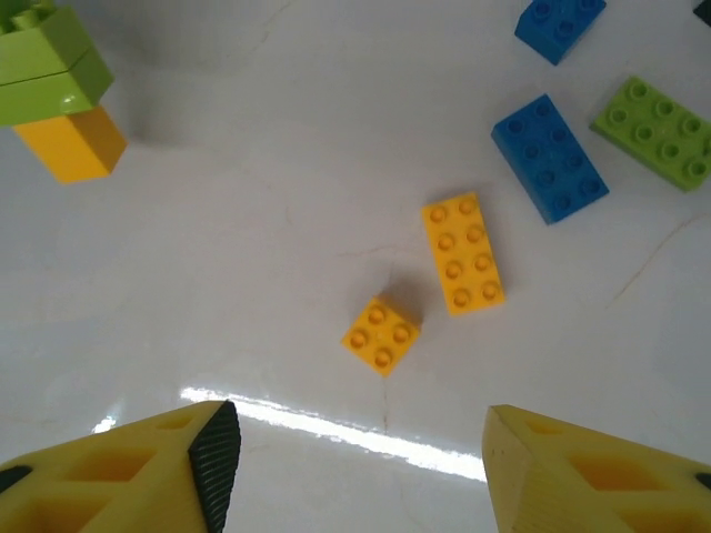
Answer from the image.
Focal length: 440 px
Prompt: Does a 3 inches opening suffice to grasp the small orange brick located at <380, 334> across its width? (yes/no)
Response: yes

